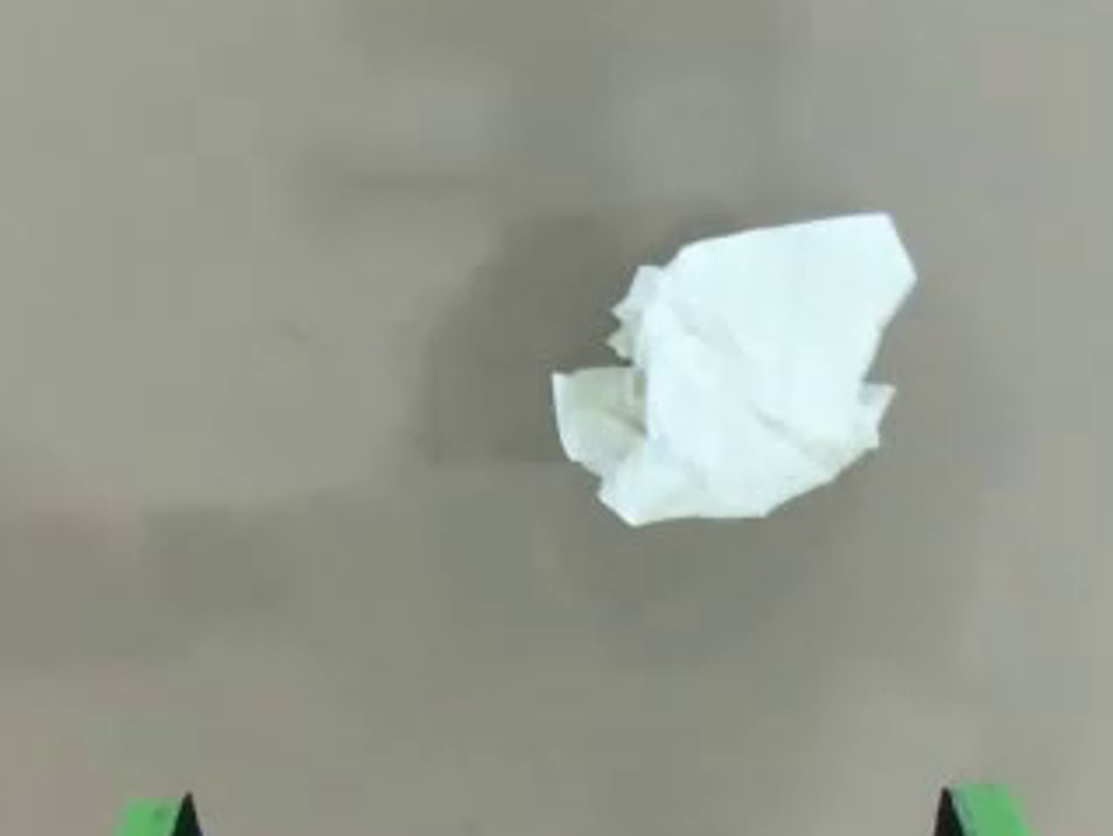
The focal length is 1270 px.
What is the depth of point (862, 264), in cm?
20.5
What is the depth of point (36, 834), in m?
0.248
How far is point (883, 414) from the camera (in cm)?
23.7
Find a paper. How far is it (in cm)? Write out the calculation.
Location: (740, 407)
Edge pixels: (553, 404), (872, 355)
Size in pixels = √((872 - 553)² + (404 - 355)²) = 323 px
Actual size ≈ 5.5 cm
Depth = focal length × actual size / size in pixels = 1270 × 5.5 / 323 = 21.6 cm
